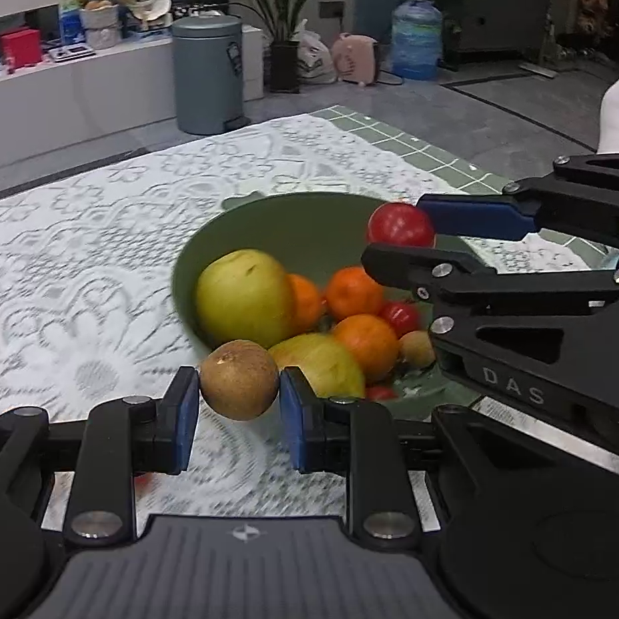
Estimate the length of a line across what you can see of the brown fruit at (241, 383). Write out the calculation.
Real span ≈ 2.4 cm
Edge pixels: (218, 348), (261, 413)
Span in the image = √((261 - 218)² + (413 - 348)²) = 78 px
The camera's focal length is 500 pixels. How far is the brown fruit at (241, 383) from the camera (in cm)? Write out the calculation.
Distance = focal length · real span / span in the image = 500 · 2.4 / 78 = 15.4 cm
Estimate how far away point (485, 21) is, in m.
2.49
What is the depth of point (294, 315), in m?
0.31
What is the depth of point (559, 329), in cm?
10.6
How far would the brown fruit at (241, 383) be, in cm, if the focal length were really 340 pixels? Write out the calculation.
Distance = focal length · real span / span in the image = 340 · 2.4 / 78 = 10.5 cm
